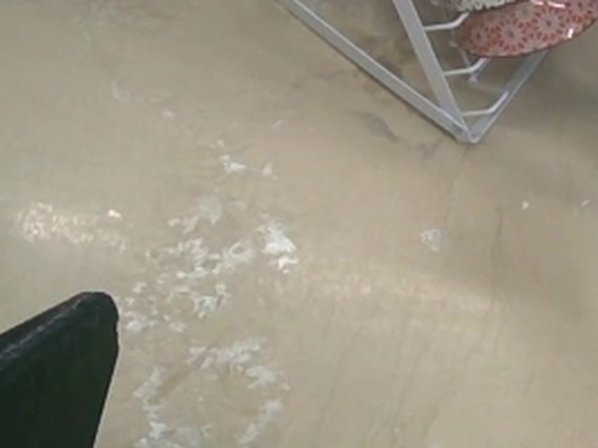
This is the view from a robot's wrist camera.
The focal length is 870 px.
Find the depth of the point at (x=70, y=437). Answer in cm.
13.7 cm
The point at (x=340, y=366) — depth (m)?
0.557 m
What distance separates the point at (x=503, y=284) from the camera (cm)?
60.9 cm
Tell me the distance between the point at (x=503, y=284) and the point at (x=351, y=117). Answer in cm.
16.3 cm
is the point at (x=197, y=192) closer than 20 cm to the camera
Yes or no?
no
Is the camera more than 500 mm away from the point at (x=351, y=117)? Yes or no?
yes
